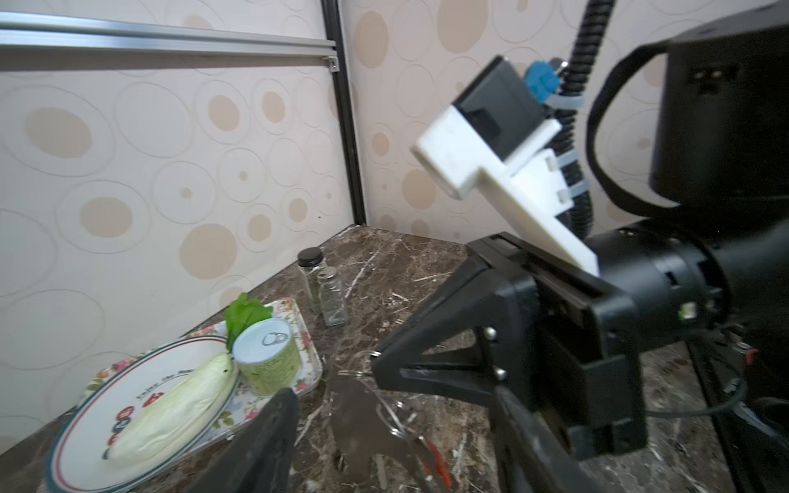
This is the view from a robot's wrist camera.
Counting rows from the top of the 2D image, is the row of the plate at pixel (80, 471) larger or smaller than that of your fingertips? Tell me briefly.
The row number is larger for the plate at pixel (80, 471).
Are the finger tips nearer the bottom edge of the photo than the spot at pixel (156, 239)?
Yes.
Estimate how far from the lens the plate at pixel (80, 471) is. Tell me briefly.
11.4 in or so.
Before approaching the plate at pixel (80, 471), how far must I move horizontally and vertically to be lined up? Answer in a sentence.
Jog 12.8 in to the left and 9.5 in down.
